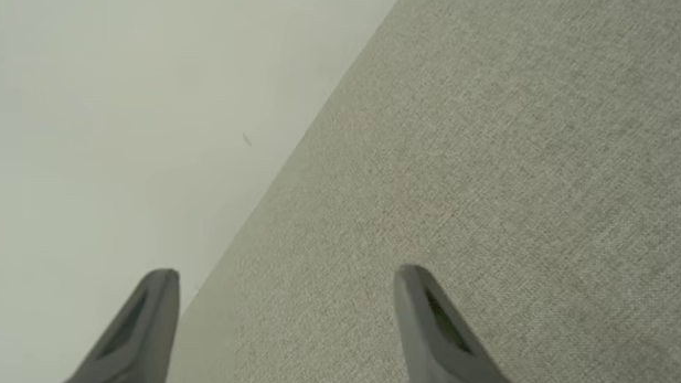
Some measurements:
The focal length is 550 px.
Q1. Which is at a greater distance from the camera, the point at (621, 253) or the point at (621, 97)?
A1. the point at (621, 97)

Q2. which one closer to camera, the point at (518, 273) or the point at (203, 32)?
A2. the point at (518, 273)

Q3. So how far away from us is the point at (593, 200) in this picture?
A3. approximately 18.4 cm

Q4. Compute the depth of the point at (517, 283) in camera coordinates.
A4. approximately 19.1 cm

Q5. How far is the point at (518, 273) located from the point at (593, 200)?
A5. approximately 3.4 cm

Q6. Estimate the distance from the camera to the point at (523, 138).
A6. approximately 22.1 cm

